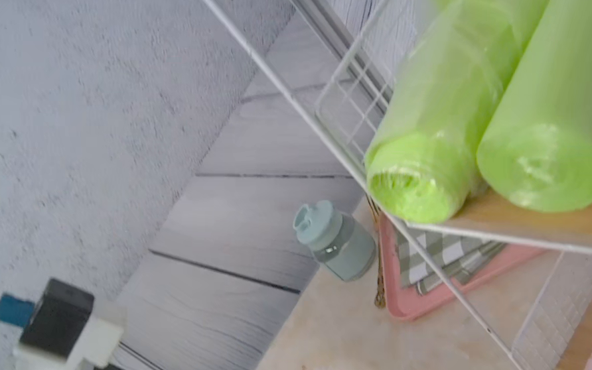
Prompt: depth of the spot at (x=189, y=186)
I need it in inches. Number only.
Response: 27.2

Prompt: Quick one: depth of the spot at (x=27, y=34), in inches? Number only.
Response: 24.0

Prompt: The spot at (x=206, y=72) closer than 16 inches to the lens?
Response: no

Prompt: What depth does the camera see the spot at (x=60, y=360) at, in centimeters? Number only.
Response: 24.3

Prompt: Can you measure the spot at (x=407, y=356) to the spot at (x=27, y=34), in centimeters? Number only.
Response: 55.9

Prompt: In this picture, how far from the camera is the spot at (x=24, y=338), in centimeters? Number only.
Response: 24.1

